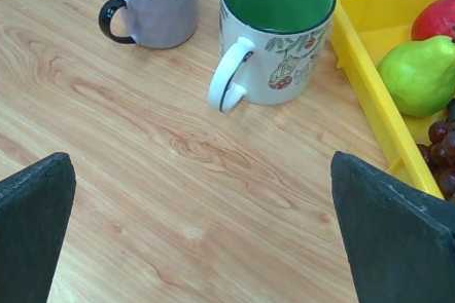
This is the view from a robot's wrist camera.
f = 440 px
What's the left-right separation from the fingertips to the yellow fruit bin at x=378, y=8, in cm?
19.3 cm right
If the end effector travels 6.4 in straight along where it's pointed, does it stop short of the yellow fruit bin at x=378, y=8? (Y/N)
Y
